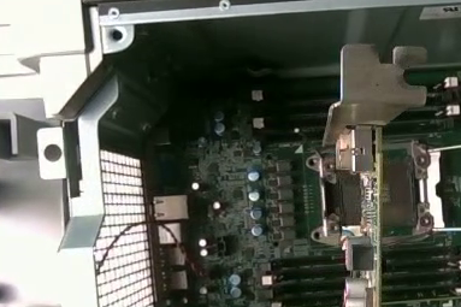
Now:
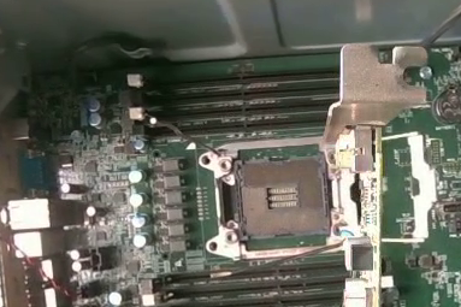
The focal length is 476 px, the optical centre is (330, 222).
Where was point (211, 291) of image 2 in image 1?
[314, 274]
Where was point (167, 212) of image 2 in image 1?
[280, 206]
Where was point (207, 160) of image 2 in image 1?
[313, 162]
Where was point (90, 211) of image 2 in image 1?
[216, 205]
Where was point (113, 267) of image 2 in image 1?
[231, 254]
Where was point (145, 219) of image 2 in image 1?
[261, 212]
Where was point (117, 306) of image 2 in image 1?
[236, 286]
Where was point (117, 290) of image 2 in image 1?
[235, 273]
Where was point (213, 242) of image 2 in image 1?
[317, 232]
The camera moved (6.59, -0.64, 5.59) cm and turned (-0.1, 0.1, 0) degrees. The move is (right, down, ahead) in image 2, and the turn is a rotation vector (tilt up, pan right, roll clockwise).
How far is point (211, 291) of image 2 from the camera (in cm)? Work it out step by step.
Match in image 1: (314, 274)
Lens distortion: small
With the camera's turn undone = (314, 274) rotated by (0.1, -0.1, 0) degrees = (313, 273)
Parallax in x = 313 − 211 = 102 px
Pixels from centre = 313 − 330 = -17 px
Depth = (focal length × move right − pixels from centre × move ahead) ÷ parallax = (476 × 6.59 − (-17) × 5.59) ÷ 102 = (3136.84 − (-95.03)) ÷ 102 = 3231.87 ÷ 102 = 31.7 cm
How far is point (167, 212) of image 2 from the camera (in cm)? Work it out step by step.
Match in image 1: (280, 206)
Lens distortion: small
With the camera's turn undone = (280, 206) rotated by (0.1, -0.1, 0) degrees = (279, 205)
Parallax in x = 279 − 167 = 112 px
Pixels from centre = 279 − 330 = -51 px
Depth = (focal length × move right − pixels from centre × move ahead) ÷ parallax = (476 × 6.59 − (-51) × 5.59) ÷ 112 = (3136.84 − (-285.09)) ÷ 112 = 3421.93 ÷ 112 = 30.6 cm
